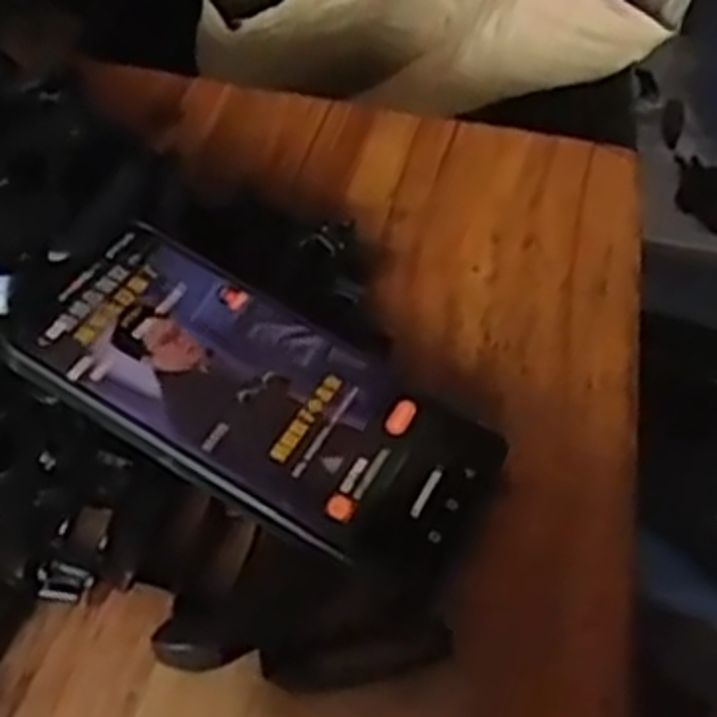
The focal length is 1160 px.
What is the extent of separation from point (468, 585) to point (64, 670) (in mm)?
125

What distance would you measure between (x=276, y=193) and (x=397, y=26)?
0.398 meters

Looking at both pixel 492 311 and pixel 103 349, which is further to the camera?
pixel 492 311

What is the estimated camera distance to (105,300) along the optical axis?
1.306 ft

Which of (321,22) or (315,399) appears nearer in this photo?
(315,399)

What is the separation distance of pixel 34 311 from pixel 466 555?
0.167m

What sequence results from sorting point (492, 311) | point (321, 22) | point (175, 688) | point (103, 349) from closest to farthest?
point (175, 688), point (103, 349), point (492, 311), point (321, 22)

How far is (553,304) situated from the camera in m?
0.478

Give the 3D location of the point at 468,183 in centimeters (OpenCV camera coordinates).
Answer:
(5.1, -8.1, 53.1)

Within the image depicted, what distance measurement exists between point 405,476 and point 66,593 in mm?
114

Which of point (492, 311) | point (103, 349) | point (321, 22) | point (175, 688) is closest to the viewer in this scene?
point (175, 688)

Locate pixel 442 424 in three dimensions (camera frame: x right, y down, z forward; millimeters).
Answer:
(29, 23, 407)

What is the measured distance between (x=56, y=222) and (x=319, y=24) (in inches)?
15.36

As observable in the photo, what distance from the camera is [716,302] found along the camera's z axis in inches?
34.93

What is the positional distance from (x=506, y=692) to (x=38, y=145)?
27.3cm

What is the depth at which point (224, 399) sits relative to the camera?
1.265ft

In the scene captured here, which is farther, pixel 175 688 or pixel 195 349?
pixel 195 349

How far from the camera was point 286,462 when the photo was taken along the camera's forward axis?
0.379 m

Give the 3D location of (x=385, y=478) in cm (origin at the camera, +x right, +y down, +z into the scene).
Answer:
(0.9, 3.9, 38.5)

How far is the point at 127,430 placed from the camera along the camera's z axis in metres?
0.373

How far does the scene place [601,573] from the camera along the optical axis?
0.385m

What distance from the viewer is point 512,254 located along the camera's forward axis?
0.498 metres

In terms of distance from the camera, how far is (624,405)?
1.472 ft
